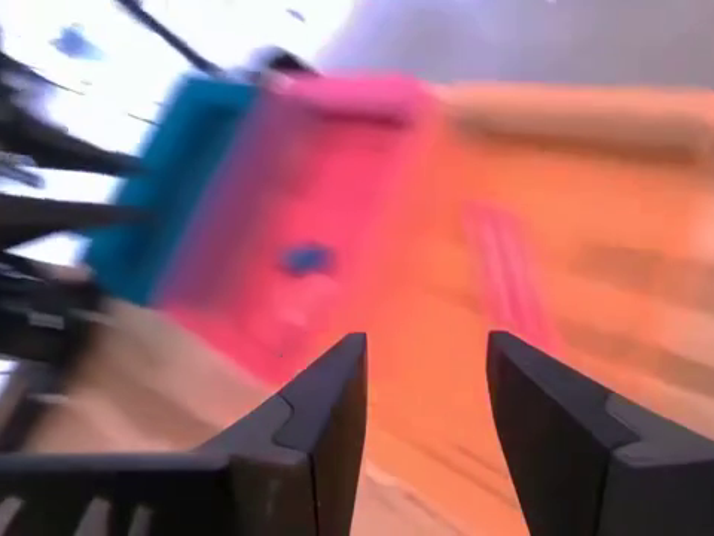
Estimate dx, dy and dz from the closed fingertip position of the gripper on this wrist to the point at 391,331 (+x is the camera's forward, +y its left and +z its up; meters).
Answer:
(0.266, -0.010, -0.030)

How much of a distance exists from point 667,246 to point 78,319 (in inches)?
25.41

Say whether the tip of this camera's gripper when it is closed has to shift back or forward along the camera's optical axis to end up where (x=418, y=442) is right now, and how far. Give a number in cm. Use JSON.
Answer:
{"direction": "forward", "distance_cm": 22.2}

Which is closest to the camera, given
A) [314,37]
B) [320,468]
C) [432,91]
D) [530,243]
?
[320,468]

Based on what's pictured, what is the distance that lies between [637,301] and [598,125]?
11.7cm

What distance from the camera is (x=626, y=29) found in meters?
1.300

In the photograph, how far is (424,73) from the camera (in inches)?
66.39

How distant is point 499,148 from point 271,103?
0.235 metres

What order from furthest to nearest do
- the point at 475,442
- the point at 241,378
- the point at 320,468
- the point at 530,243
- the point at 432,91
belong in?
1. the point at 241,378
2. the point at 432,91
3. the point at 530,243
4. the point at 475,442
5. the point at 320,468

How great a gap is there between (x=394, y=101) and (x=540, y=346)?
9.10 inches

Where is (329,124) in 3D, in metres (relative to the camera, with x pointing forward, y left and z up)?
(0.516, 0.028, 0.153)

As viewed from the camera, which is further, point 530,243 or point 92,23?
point 92,23

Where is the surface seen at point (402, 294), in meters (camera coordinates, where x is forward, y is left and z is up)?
(0.380, -0.037, -0.021)

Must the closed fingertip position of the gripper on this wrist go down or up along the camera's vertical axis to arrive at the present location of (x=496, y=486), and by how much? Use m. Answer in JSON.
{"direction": "down", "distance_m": 0.116}

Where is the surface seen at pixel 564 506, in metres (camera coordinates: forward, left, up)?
(0.069, -0.031, -0.035)

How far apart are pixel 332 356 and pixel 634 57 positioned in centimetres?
151.2

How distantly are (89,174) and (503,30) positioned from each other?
1.587m

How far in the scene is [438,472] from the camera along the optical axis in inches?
12.38

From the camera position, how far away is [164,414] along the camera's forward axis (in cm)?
49.2

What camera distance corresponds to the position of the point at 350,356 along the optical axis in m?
0.090

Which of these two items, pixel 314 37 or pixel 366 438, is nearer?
pixel 366 438

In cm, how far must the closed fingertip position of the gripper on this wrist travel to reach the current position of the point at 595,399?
4.3

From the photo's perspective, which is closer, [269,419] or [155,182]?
[269,419]

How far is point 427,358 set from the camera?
0.350 meters

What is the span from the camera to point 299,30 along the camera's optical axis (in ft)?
7.576

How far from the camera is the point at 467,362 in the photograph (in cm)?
33.1

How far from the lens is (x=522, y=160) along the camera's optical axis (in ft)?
1.189
